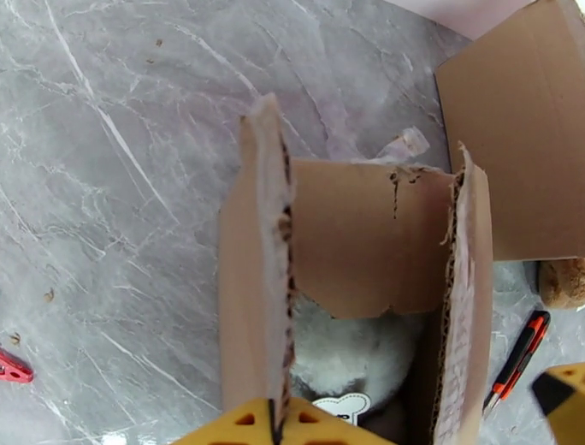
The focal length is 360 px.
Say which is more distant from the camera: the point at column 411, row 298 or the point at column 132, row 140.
The point at column 132, row 140, I'd say.
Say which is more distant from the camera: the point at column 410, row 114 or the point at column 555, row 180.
The point at column 410, row 114, I'd say.
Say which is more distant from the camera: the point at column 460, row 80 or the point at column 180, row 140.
The point at column 460, row 80, I'd say.
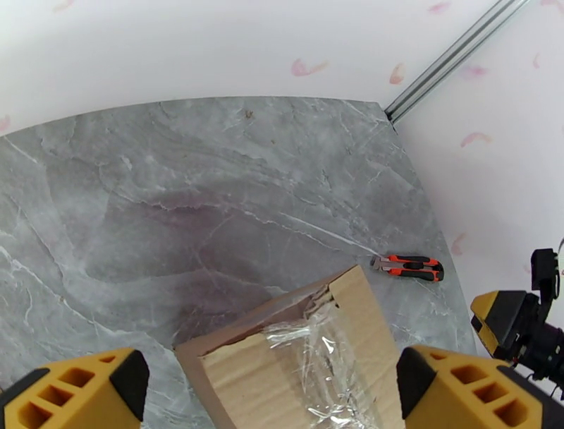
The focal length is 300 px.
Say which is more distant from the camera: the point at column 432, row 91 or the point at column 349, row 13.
The point at column 432, row 91, I'd say.
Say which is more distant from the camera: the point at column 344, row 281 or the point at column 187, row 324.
The point at column 187, row 324, I'd say.
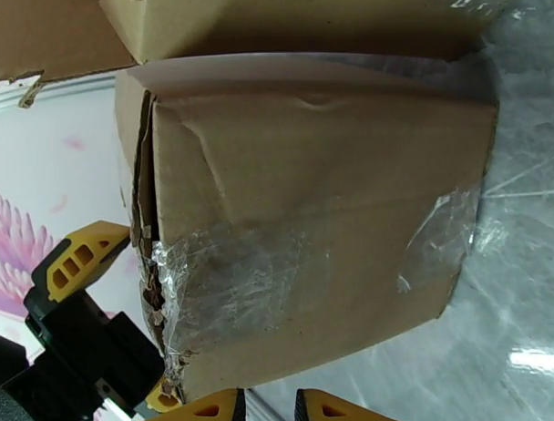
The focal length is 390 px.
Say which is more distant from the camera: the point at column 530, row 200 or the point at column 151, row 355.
The point at column 151, row 355, I'd say.
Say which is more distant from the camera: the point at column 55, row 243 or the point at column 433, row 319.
The point at column 55, row 243, I'd say.
